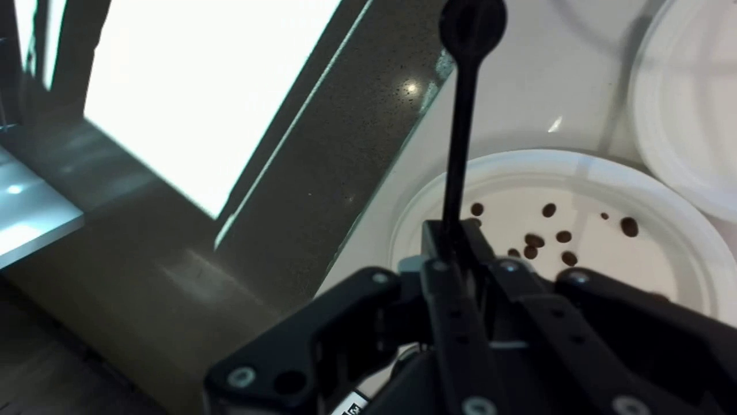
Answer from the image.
(1) What depth would a depth sensor at the camera report for point (64, 151)? Use feet. Digits only.
Solution: 7.7
(2) Camera distance of the spoon at (460, 127)? Use feet. Digits only.
Solution: 0.4
(3) Point (327, 108) — depth? Use feet. Digits only.
Solution: 5.0
